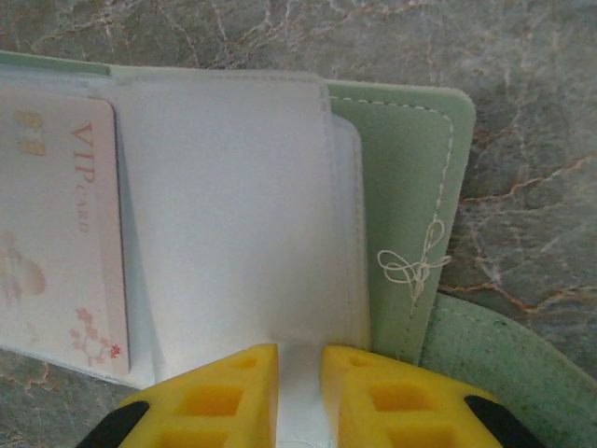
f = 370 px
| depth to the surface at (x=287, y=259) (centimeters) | 8.2 |
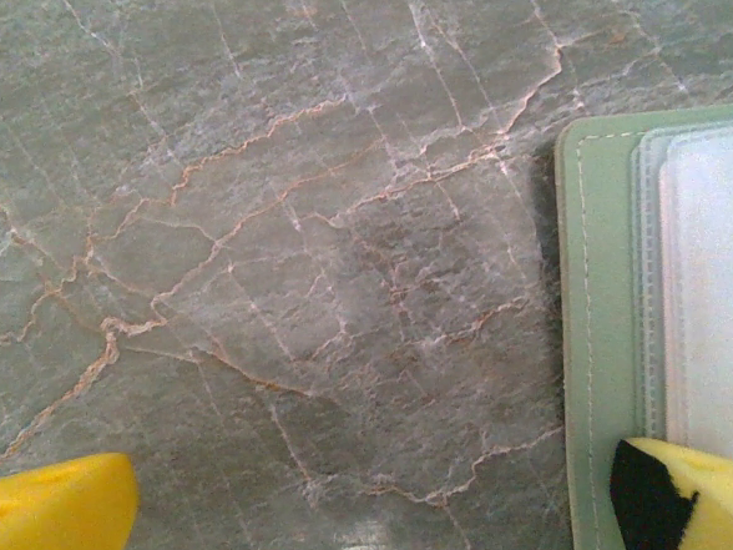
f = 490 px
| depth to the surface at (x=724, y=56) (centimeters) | 9.2 |
